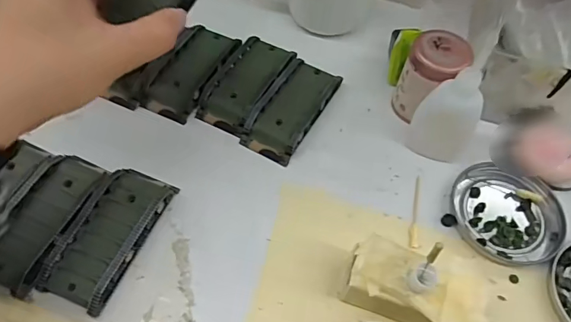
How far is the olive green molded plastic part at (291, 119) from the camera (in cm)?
35.8
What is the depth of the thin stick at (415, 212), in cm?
31.9
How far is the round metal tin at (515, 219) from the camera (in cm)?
32.4
